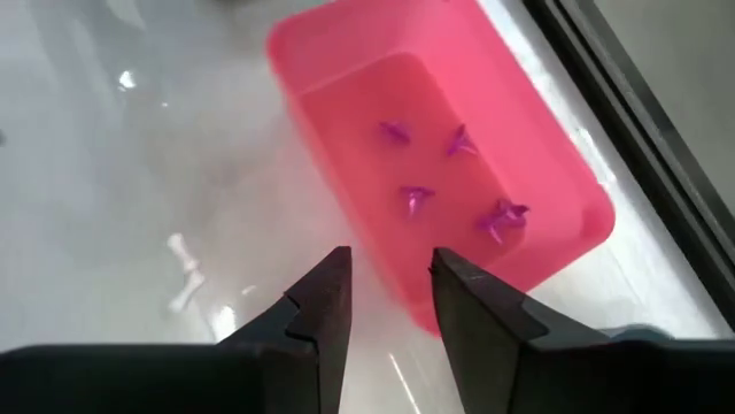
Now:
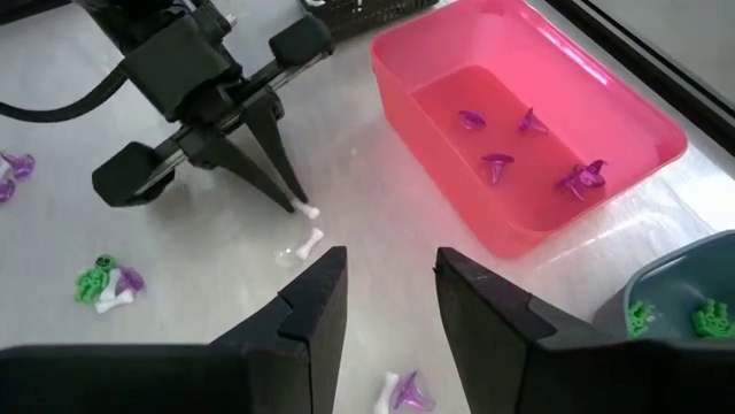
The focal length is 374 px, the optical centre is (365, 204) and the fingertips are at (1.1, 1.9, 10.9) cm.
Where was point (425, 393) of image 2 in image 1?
out of view
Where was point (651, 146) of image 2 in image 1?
[579, 210]
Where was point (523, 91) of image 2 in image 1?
[458, 100]
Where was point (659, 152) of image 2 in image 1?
[585, 222]
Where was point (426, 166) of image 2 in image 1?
[334, 190]
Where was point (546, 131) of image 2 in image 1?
[475, 154]
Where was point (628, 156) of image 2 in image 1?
[556, 210]
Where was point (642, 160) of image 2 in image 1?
[567, 219]
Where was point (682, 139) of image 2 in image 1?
[610, 216]
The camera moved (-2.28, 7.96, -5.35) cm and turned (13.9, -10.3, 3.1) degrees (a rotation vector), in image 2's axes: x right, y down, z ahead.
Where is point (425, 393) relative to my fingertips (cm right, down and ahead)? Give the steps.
Match in image 1: out of view, so can't triangulate
Estimated depth ≈ 22.1 cm
Right of the camera = (x − centre x) × depth / focal length = (425 − 365) × 22.1 / 374 = 3.5 cm
Down from the camera = (y − centre y) × depth / focal length = (393 − 204) × 22.1 / 374 = 11.2 cm
From the fingertips = (right, down, depth) − fingertips = (3.5, 11.2, 22.1) − (1.1, 1.9, 10.9) = (2.4, 9.3, 11.2) cm
Between the fingers? no
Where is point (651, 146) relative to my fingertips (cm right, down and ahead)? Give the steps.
Match in image 1: (579, 210)
Lens distortion: small
Corrected for the turn = (579, 210) rotated by (-13.9, 10.3, -3.1) degrees = (692, 295)
Parallax in y = 295 − 146 = 149 px
Pixels from centre = 295 − 204 = 91 px
Depth = (focal length × move down − pixels from centre × move ahead) / parallax = (374 × 7.96 − 91 × (-5.35)) / 149 = (2977.04 − (-486.85)) / 149 = 3463.89 / 149 = 23.2 cm
Right of the camera ≈ 18.0 cm
Down from the camera ≈ -3.6 cm
From the fingertips = (right, down, depth) − fingertips = (18.0, -3.6, 23.2) − (1.1, 1.9, 10.9) = (16.9, -5.5, 12.3) cm
Between the fingers? no
